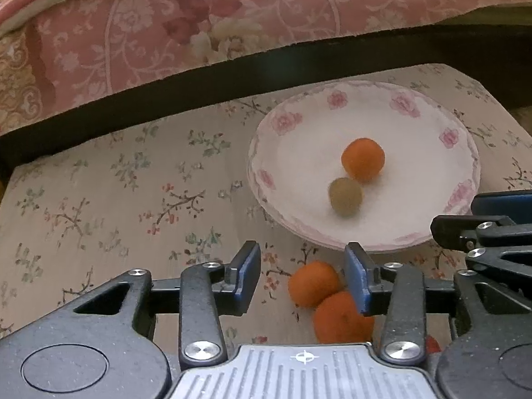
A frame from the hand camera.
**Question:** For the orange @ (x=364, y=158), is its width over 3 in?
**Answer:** No.

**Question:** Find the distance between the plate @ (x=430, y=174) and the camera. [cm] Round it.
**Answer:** Roughly 27 cm.

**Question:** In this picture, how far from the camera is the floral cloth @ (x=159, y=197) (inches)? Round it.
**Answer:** Roughly 11 in.

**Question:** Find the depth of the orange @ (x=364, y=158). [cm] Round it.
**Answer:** Roughly 25 cm.

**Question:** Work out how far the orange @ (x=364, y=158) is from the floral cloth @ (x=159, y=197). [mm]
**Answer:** Roughly 178 mm.

